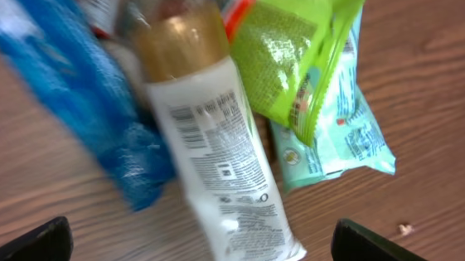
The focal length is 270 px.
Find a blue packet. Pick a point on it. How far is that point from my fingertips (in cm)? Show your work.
Where the fingertips would meet: at (200, 232), depth ~ 9.5 cm
Blue packet: at (31, 18), depth ~ 14.1 cm
Ahead = object depth - fingertip depth = 14.1 - 9.5 = 4.6 cm
Right of the fingertips ~ -8.9 cm
Down from the fingertips ~ -9.6 cm
Total distance = sqrt(ahead**2 + right**2 + down**2) = sqrt(4.6**2 + (-8.9)**2 + (-9.6)**2) = 13.9 cm
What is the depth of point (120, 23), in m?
0.151
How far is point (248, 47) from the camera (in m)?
0.149
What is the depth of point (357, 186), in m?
0.236
